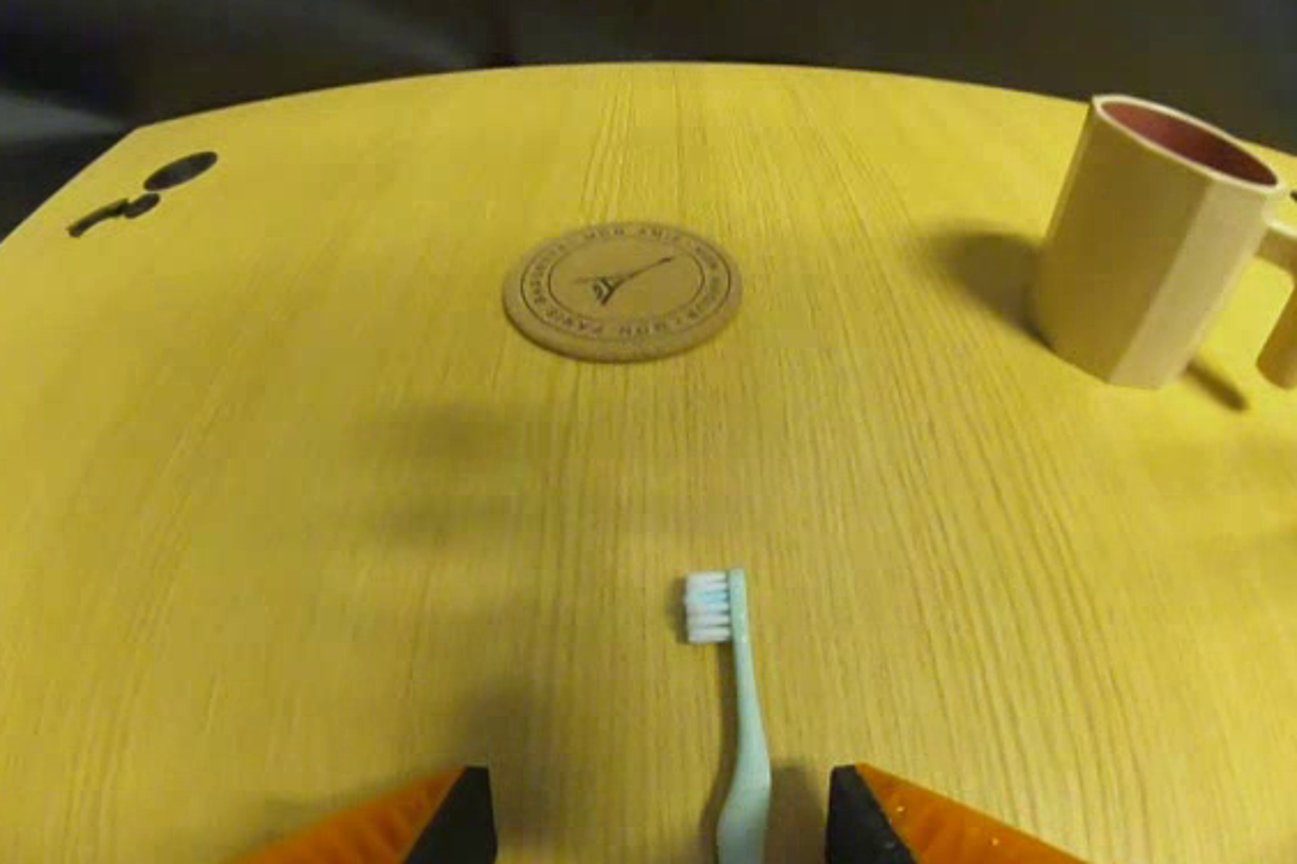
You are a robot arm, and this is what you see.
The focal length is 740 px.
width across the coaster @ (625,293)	9cm
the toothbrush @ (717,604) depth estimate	19cm
